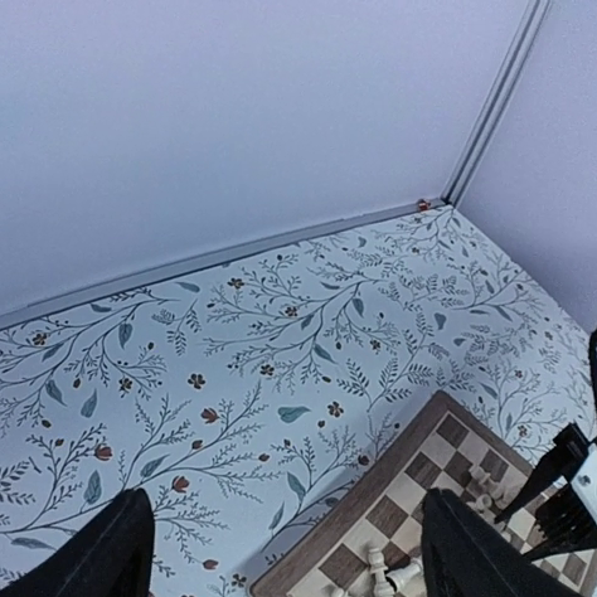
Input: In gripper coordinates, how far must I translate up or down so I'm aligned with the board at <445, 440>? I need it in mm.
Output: 213 millimeters down
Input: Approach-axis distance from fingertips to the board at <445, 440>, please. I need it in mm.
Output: 233 millimeters
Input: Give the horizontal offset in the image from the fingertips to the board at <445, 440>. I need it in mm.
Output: 158 millimeters right
